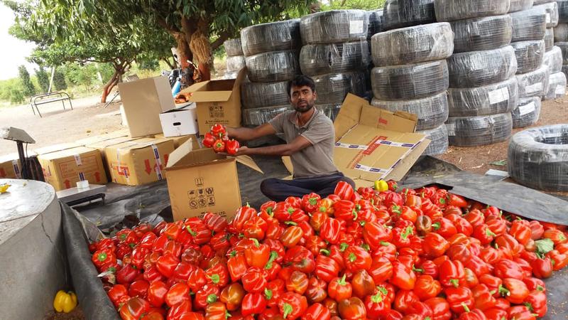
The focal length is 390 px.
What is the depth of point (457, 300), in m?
1.86
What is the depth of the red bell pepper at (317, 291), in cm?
186.2
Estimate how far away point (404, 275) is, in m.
1.92
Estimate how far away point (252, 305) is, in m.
1.82
